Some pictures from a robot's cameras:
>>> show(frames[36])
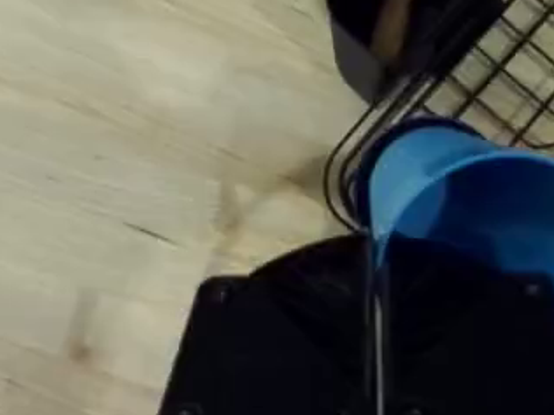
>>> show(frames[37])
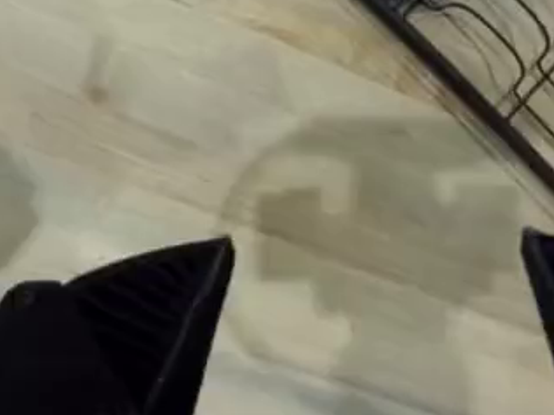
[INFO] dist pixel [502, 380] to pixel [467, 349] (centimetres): 4.0
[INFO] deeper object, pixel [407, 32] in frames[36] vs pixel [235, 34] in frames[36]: pixel [235, 34] in frames[36]
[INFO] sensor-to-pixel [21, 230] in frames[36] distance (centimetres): 42.6
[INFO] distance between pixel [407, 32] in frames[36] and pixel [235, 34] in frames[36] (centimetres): 12.7
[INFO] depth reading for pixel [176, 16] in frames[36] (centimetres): 42.9
